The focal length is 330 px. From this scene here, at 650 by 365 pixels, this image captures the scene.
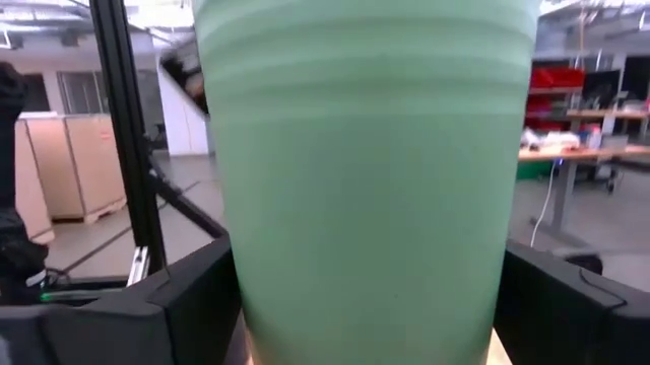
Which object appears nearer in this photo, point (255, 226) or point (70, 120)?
point (255, 226)

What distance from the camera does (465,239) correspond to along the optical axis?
0.07 meters

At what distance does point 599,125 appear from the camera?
343.0 cm

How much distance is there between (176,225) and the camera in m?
3.31

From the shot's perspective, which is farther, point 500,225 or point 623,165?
point 623,165

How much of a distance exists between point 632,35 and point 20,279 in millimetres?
5569

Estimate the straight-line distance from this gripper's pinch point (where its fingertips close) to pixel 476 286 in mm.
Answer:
45

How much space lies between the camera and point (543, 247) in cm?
248.7

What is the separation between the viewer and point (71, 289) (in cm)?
59.8

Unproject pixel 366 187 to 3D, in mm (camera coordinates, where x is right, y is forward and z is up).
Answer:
(7, 58, -1)

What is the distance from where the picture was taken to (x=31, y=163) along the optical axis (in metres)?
2.93

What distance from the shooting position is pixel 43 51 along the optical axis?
13.423 feet

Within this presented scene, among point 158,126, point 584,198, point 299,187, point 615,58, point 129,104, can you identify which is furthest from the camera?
point 158,126

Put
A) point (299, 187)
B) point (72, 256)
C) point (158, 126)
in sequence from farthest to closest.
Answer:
point (158, 126), point (72, 256), point (299, 187)

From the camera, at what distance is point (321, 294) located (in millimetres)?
66

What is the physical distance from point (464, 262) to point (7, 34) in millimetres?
5850

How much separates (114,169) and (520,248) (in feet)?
14.61

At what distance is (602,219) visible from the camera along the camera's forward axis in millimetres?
2980

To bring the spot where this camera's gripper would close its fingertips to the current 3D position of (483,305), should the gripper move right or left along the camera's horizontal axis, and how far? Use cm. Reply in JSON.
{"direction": "right", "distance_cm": 2.5}

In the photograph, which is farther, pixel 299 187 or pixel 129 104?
pixel 129 104

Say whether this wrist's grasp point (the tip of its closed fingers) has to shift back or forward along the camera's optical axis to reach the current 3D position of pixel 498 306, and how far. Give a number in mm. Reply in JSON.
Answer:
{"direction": "back", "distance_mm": 23}

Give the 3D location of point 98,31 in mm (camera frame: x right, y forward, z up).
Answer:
(-325, 461, 216)

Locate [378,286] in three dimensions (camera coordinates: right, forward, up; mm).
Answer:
(10, 63, -20)

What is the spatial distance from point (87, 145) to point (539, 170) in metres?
5.25

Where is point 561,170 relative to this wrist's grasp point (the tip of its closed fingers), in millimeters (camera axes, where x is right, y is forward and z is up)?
(1868, 2487, 119)

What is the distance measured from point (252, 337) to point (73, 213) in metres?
4.21
